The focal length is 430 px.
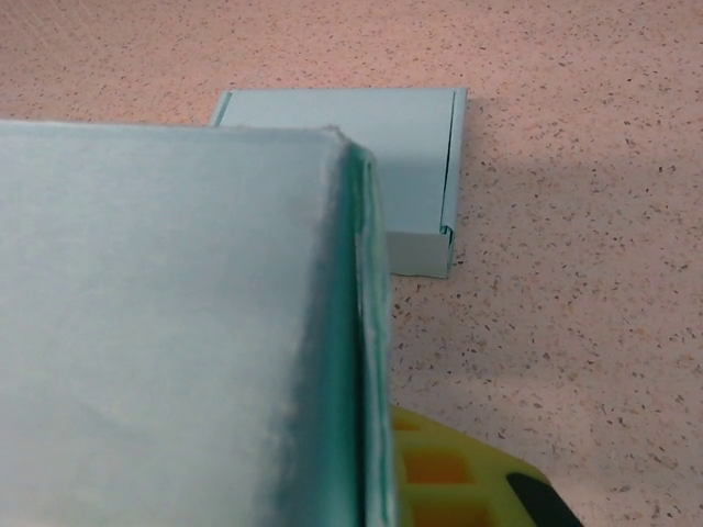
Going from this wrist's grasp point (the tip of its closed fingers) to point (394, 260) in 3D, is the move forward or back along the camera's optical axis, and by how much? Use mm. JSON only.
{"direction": "forward", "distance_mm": 136}

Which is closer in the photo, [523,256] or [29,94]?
[523,256]

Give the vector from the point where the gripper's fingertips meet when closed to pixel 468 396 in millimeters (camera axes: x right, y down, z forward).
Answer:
(54, 27, 112)

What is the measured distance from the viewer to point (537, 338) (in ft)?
0.699

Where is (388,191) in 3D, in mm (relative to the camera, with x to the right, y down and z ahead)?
(18, -39, 219)

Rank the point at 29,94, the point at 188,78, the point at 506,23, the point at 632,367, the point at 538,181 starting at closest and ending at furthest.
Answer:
the point at 632,367 < the point at 538,181 < the point at 506,23 < the point at 188,78 < the point at 29,94

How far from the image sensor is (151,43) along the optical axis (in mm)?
397

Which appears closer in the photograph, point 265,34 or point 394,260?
point 394,260

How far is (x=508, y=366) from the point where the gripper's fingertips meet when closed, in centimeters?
13.8

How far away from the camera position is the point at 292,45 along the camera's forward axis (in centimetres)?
35.9

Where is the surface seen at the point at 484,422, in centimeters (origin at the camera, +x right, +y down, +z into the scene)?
(6.1, 7.2, 19.9)

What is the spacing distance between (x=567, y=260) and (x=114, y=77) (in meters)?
0.397

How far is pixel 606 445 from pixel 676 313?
76 mm

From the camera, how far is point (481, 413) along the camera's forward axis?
201mm

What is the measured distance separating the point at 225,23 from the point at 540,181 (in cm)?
31.8

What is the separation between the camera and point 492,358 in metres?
0.212

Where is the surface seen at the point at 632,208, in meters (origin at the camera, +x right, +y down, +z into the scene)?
(0.156, -0.034, 0.239)

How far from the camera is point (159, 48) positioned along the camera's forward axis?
0.390m

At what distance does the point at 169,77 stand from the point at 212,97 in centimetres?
5.6

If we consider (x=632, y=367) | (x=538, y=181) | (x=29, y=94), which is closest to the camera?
(x=632, y=367)

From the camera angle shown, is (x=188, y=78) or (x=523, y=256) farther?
(x=188, y=78)

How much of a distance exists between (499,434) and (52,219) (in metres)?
0.191

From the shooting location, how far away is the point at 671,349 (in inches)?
7.90

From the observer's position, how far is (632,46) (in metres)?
0.297

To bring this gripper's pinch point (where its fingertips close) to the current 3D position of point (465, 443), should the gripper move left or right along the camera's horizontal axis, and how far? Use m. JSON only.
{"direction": "right", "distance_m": 0.018}

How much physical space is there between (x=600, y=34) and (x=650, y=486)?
0.297 m

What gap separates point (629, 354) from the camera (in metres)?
0.203
